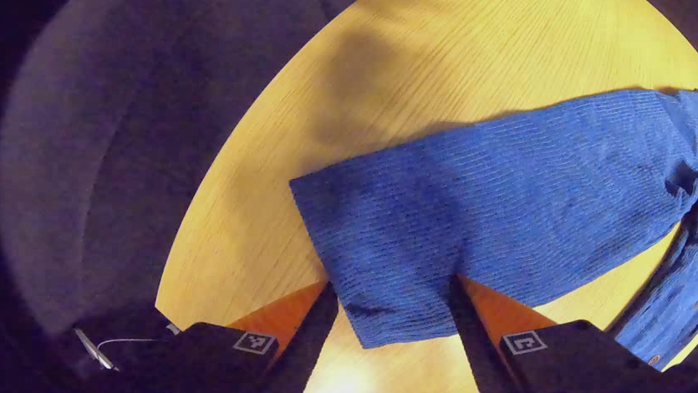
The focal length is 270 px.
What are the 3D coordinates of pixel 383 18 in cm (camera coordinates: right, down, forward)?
(2.0, -15.6, 16.3)

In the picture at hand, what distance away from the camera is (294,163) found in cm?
17.5

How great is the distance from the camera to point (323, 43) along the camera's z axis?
0.17m

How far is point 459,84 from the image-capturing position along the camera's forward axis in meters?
0.16

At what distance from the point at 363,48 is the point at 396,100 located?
5.5 centimetres

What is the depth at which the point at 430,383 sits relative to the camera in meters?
0.16

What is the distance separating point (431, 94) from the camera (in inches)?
6.40

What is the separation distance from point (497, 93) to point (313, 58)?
0.14 m

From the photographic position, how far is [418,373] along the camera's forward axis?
16.0cm

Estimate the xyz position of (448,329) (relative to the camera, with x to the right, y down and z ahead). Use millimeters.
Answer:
(59, 98, 142)

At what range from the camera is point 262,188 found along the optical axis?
18.0cm

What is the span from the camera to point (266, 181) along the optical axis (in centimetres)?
17.9

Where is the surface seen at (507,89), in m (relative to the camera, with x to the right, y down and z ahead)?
(0.111, -0.089, 0.152)

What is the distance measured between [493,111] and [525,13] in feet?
0.42

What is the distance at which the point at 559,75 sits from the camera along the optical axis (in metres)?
0.14

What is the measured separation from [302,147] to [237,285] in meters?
0.13

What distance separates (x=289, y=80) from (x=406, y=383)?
279 mm

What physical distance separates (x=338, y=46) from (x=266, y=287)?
207mm
